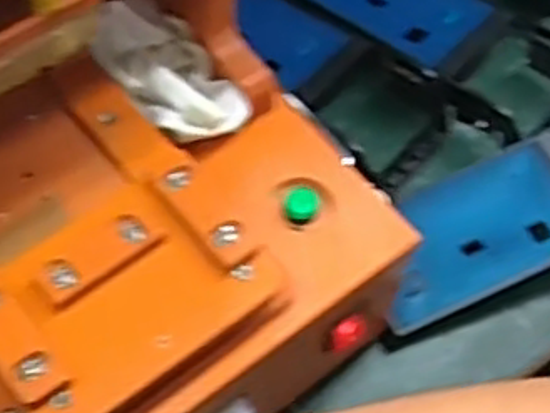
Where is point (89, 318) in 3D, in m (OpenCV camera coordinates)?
(-0.076, 0.046, 0.409)

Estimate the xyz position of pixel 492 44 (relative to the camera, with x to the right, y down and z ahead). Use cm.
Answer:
(14.5, -10.8, 67.8)

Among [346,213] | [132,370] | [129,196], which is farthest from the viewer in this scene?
[346,213]

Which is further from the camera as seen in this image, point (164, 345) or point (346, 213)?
point (346, 213)

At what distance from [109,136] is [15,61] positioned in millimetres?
123

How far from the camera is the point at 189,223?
43.3cm

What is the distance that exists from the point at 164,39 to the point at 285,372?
7.03 inches

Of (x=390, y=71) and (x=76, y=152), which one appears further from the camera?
(x=390, y=71)

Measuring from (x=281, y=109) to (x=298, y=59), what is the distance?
6.02 inches

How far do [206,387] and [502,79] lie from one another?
366 millimetres

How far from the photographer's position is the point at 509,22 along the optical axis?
67.4 centimetres

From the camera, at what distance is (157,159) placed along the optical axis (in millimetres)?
455

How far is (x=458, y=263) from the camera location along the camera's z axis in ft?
1.959

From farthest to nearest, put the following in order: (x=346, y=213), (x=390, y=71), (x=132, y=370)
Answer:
(x=390, y=71)
(x=346, y=213)
(x=132, y=370)

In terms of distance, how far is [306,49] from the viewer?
658mm

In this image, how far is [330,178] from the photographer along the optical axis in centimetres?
49.4

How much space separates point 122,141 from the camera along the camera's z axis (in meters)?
0.461

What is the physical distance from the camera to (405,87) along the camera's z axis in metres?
0.653

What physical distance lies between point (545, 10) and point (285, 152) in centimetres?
29.8

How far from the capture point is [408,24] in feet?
2.193

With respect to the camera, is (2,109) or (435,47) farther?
(435,47)

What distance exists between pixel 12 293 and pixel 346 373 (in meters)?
0.241

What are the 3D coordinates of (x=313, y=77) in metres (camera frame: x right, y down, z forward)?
(0.024, -0.080, 0.631)
